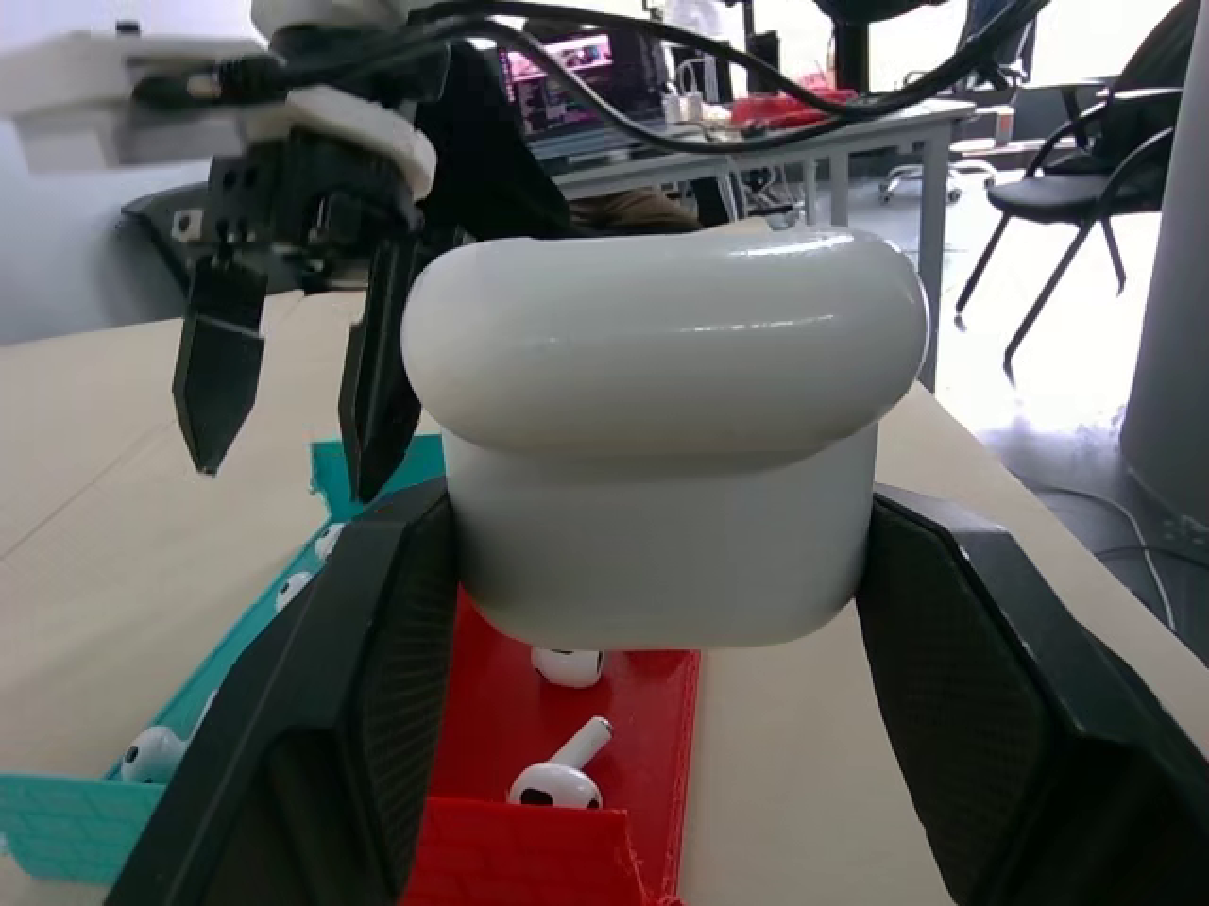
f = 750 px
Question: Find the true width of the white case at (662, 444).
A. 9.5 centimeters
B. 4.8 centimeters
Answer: B. 4.8 centimeters

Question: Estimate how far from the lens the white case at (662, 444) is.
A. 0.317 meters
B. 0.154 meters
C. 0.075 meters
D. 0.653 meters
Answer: C. 0.075 meters

